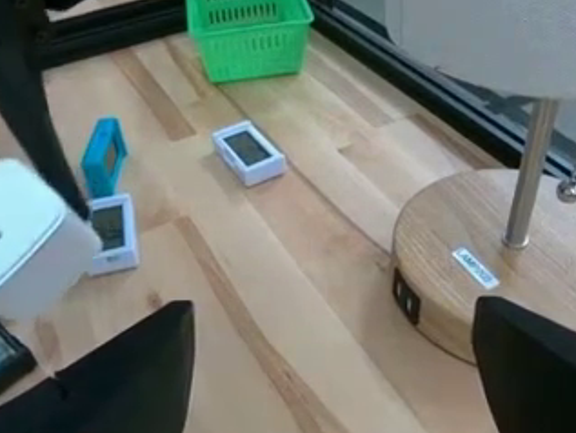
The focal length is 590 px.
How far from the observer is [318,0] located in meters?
0.680

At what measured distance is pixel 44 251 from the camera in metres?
0.163

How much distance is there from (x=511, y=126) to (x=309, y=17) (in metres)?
0.205

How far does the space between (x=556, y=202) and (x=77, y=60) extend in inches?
19.51

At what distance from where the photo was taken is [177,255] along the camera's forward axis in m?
0.399

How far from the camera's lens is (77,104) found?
559 mm

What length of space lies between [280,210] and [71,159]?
19.1 centimetres

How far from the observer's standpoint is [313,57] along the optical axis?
60.1 centimetres

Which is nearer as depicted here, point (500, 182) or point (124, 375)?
point (124, 375)

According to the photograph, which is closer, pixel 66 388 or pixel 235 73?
pixel 66 388

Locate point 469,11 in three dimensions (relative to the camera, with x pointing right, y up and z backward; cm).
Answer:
(6.1, 6.8, -20.0)

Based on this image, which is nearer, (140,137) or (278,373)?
(278,373)

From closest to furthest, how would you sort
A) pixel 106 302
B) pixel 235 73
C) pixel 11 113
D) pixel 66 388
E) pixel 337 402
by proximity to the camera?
pixel 66 388, pixel 11 113, pixel 337 402, pixel 106 302, pixel 235 73

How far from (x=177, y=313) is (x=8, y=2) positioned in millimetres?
127

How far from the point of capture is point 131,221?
40.8 centimetres

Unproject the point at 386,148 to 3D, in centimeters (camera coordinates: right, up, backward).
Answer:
(7.8, 5.4, -47.5)

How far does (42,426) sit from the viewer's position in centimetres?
6.2

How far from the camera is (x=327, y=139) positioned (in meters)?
0.492

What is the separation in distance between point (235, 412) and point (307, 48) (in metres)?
0.416

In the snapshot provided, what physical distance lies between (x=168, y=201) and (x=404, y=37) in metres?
0.258

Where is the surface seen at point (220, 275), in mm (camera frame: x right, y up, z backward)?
(-44, -38, -383)

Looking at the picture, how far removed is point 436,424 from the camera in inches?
11.63

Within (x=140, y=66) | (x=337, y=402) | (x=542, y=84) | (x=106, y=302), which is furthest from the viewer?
(x=140, y=66)
